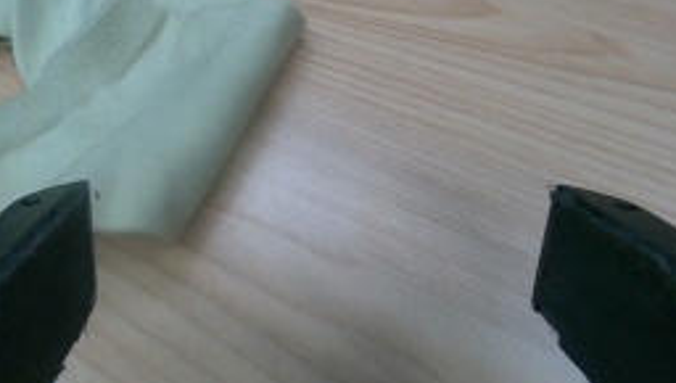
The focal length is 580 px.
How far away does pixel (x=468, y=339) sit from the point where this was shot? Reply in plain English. 14.3 centimetres, roughly.
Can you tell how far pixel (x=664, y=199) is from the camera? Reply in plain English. That's 16.0 centimetres.
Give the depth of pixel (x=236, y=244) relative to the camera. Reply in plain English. Approximately 15.3 centimetres.
